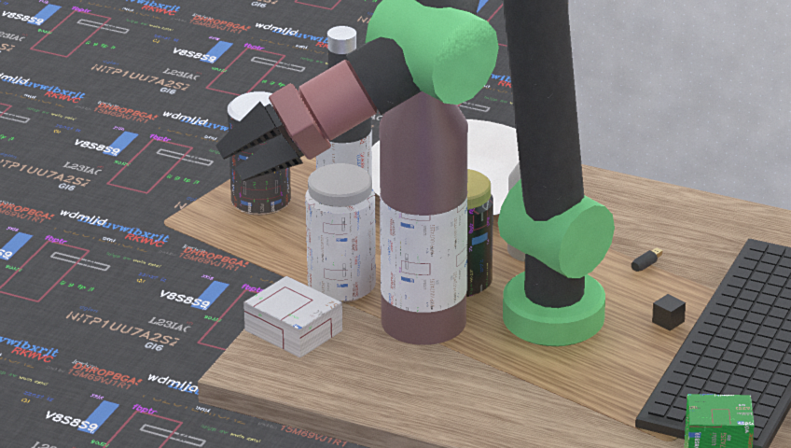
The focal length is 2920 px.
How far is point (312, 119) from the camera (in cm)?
253.2
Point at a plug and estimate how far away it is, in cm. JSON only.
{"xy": [645, 259], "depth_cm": 308.1}
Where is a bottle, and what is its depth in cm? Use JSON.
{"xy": [423, 220], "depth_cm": 289.0}
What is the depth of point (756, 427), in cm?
282.1
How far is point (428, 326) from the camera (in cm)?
295.7
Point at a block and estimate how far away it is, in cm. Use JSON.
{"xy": [669, 312], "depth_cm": 297.7}
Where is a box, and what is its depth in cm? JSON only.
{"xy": [293, 316], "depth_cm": 295.1}
